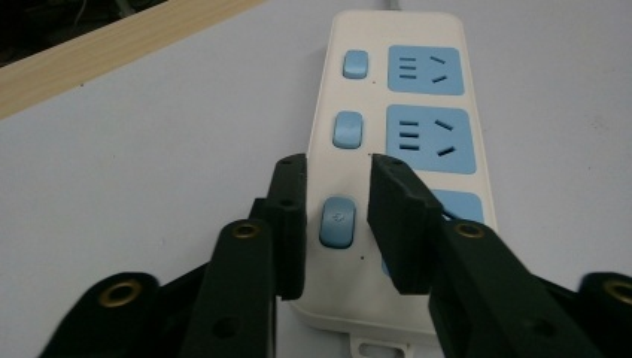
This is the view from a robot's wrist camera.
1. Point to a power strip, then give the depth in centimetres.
(403, 112), 13.9 centimetres
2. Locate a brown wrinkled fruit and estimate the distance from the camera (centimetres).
can't see any brown wrinkled fruit
